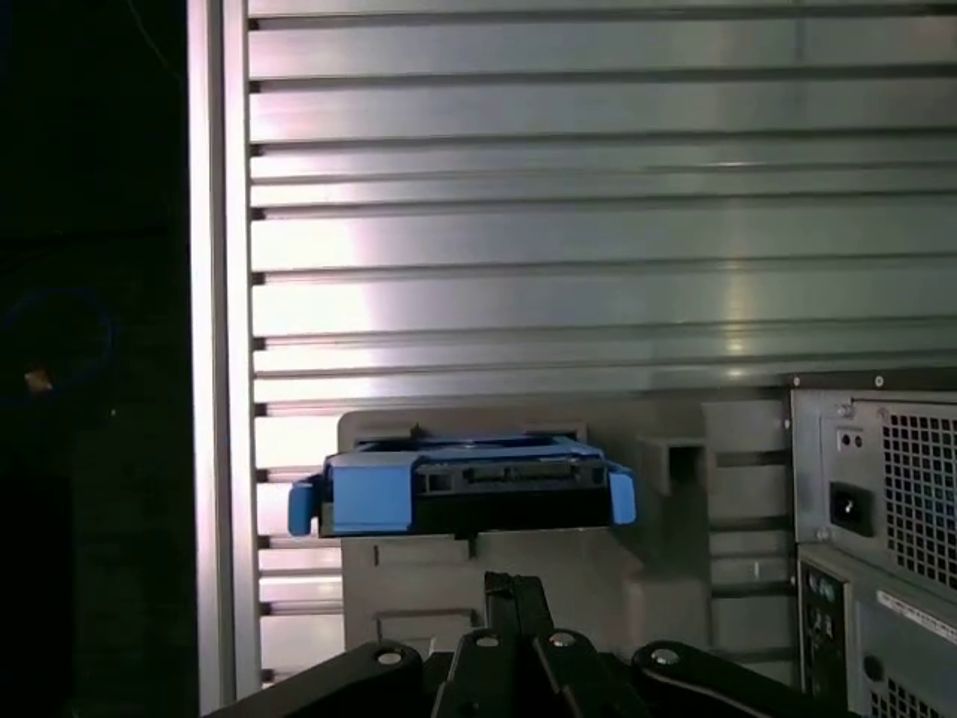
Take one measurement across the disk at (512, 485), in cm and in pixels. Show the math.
Physical size ≈ 11.3 cm
Edge pixels: (289, 493), (634, 481)
Size in pixels = √((634 − 289)² + (493 − 481)²) = 345 px
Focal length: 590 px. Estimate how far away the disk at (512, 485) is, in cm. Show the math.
Distance from the camera = focal length × physical size / size in pixels = 590 × 11.3 / 345 = 19.3 cm
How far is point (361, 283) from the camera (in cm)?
36.1
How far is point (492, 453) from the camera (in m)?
0.241
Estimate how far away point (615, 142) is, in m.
0.366
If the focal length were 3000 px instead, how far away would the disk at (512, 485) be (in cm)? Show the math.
Distance from the camera = focal length × physical size / size in pixels = 3000 × 11.3 / 345 = 98.3 cm
